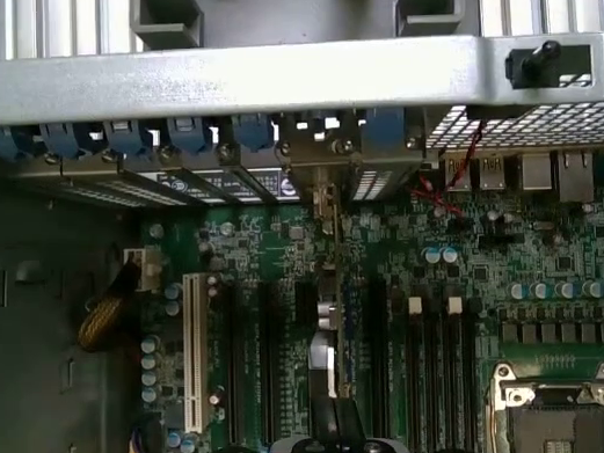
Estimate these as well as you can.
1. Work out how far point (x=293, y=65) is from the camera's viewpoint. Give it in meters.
About 0.110 m
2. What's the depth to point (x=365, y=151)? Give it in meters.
About 0.150 m
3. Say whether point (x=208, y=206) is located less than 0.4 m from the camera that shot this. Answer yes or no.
Yes
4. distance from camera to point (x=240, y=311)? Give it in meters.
About 0.258 m
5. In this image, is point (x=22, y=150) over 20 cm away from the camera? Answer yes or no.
No
